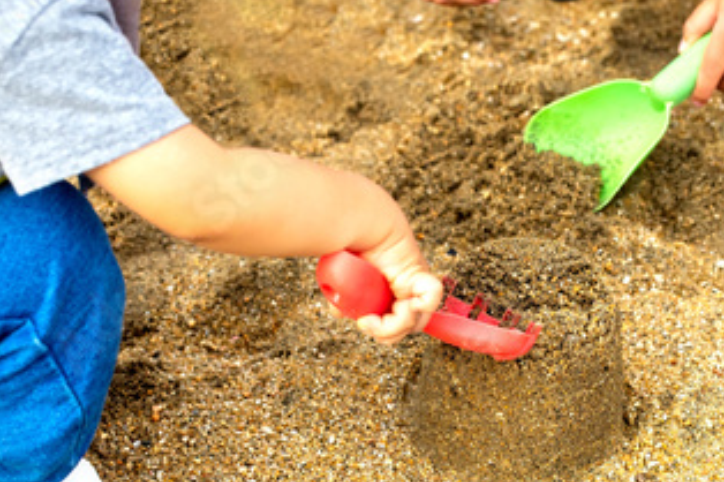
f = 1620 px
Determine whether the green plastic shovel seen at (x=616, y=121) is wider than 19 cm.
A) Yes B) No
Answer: B)
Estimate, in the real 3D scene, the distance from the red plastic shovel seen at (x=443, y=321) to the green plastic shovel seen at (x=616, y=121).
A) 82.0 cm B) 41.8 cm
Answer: B)
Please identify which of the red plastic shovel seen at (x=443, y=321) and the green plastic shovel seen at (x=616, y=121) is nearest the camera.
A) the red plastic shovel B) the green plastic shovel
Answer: A)
